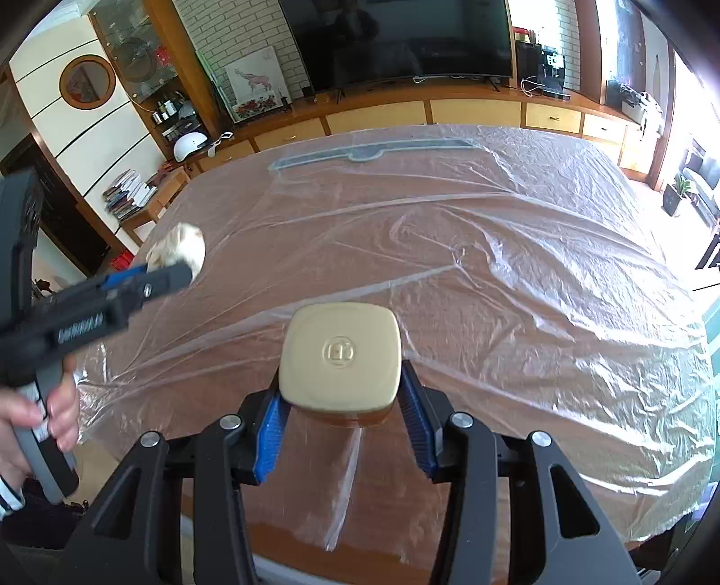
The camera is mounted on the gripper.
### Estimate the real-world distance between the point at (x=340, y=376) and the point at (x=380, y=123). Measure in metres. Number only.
1.593

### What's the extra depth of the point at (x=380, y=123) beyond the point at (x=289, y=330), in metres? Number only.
1.193

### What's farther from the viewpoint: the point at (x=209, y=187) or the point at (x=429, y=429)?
point at (x=209, y=187)

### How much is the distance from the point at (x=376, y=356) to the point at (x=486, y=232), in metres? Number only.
0.134

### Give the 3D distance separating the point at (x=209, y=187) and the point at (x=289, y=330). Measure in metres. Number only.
0.355

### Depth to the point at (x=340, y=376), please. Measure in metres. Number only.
0.092

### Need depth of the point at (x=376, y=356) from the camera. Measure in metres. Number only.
0.095

